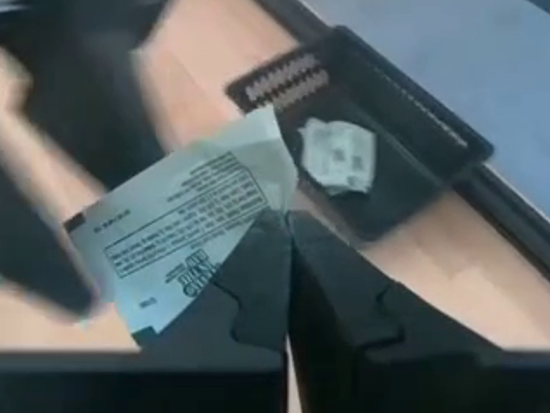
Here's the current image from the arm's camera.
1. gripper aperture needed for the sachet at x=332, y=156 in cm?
Maybe 5.7 centimeters.
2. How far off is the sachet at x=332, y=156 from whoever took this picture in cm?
Looks like 41.2 centimeters.
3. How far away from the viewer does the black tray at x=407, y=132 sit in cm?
Roughly 41.6 centimeters.
